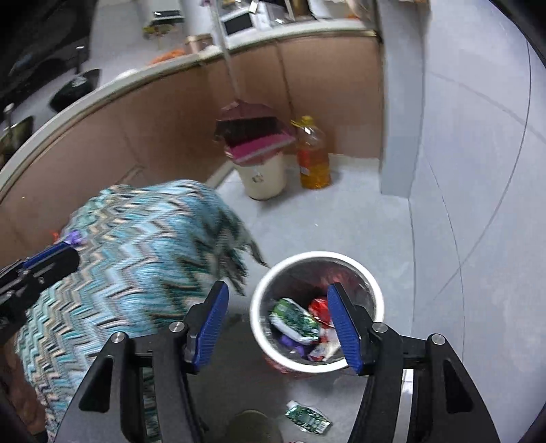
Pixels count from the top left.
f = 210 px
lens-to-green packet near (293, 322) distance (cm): 41
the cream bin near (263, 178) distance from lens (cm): 93
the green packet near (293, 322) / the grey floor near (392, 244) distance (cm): 53
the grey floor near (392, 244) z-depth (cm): 72
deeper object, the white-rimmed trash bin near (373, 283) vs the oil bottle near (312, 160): oil bottle
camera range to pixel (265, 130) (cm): 86
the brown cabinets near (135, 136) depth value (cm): 65
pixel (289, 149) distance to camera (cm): 113
